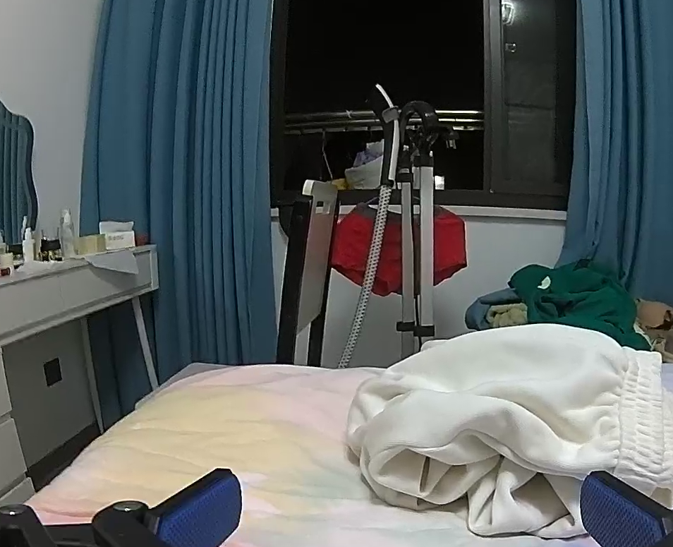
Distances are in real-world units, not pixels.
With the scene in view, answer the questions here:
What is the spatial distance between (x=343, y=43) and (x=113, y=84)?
110.5cm

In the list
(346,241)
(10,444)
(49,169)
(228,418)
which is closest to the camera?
(228,418)

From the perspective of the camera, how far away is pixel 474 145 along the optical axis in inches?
85.30

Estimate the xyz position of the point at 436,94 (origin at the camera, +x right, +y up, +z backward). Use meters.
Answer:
(0.412, 0.788, -2.201)

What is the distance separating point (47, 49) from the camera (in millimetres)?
1996

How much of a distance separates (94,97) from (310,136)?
3.596 feet

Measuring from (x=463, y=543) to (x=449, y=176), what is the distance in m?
1.97

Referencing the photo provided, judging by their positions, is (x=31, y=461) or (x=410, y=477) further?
(x=31, y=461)

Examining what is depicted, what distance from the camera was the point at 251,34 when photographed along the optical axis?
2.11 metres

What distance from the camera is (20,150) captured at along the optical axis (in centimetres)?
189.4

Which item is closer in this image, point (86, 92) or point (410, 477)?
point (410, 477)

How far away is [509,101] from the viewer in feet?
6.73

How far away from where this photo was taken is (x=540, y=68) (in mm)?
2001

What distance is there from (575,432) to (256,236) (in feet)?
6.09

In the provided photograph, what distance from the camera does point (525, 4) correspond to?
197.2 centimetres

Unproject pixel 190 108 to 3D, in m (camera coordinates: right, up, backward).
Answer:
(-0.662, 0.743, -2.232)

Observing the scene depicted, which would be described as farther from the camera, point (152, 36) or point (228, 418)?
point (152, 36)

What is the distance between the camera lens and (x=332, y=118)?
7.733ft

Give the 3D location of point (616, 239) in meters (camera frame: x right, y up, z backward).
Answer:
(1.040, 0.152, -1.794)

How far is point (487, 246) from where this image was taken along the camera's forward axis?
198.4 cm

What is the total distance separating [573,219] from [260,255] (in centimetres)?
123.8

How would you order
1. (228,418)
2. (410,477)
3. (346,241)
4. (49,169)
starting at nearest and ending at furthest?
(410,477)
(228,418)
(346,241)
(49,169)

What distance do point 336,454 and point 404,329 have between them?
3.624ft
